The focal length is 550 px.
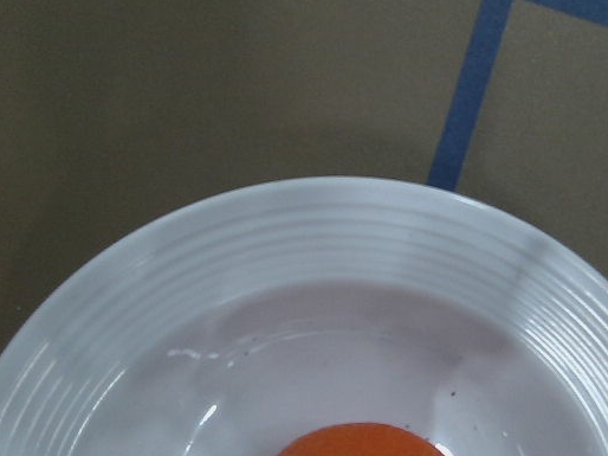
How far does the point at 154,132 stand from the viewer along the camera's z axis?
180 millimetres

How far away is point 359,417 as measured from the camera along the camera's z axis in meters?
0.173

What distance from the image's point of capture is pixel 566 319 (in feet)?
0.491

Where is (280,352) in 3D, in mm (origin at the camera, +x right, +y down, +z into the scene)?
(-7, 38, 166)

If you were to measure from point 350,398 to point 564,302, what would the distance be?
70 mm

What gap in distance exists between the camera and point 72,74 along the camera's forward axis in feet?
0.590

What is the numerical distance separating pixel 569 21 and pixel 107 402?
0.186 meters

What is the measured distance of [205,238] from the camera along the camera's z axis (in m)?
0.146

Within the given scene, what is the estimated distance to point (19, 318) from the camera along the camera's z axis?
181 mm

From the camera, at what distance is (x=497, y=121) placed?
181 mm

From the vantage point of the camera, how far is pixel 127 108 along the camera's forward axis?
0.180 metres

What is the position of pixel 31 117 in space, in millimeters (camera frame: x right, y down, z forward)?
(-88, -36, 180)

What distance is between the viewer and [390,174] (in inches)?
7.14

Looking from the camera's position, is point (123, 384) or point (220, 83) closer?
point (123, 384)

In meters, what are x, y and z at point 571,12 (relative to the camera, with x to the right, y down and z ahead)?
(0.089, -0.071, 0.181)

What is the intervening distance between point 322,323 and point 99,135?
3.70 inches

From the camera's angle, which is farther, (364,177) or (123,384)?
(364,177)

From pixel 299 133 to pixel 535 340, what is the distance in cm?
9.5

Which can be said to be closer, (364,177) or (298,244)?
(298,244)

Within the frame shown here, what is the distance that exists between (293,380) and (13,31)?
14.3 centimetres

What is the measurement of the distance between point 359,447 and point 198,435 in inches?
2.17
